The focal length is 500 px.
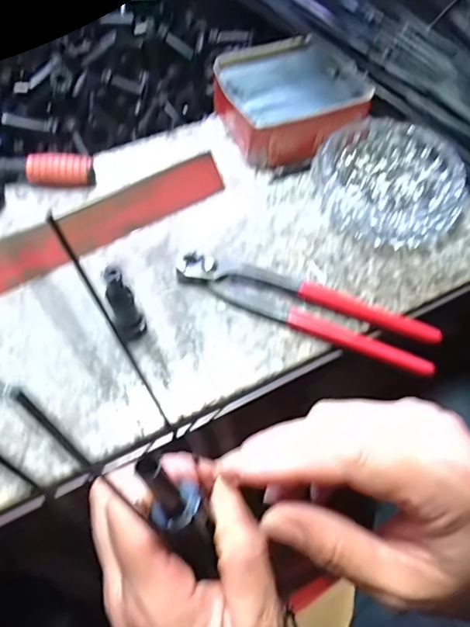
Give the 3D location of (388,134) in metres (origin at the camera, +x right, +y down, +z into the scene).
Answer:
(0.140, -0.164, 0.455)

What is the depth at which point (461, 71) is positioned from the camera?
43.4 centimetres

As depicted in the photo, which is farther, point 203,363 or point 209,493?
point 203,363

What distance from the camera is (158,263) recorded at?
39.0 centimetres

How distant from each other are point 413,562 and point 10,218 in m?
0.38

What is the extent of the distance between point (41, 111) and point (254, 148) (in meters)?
0.20

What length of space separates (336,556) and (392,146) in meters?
0.38

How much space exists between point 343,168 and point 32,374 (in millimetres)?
306

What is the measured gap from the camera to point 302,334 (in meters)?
0.36

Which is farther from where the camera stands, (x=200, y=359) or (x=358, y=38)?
(x=358, y=38)

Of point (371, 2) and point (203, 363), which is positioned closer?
point (203, 363)

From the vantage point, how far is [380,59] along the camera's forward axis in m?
0.44

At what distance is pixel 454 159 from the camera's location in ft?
1.37

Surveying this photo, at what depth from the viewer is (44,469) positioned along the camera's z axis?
1.019ft

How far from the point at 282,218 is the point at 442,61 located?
19.9cm

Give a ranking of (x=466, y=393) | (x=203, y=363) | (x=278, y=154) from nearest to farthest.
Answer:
1. (x=203, y=363)
2. (x=278, y=154)
3. (x=466, y=393)

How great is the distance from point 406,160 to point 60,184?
0.991 ft

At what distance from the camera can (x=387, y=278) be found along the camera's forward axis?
0.39 metres

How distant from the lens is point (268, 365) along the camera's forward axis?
0.35m

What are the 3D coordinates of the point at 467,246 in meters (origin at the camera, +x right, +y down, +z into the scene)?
(0.193, -0.056, 0.413)

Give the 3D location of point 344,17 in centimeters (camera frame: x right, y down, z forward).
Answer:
(10.0, -26.9, 45.2)

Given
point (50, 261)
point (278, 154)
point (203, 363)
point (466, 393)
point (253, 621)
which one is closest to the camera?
point (253, 621)

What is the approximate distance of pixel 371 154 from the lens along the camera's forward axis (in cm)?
44.6
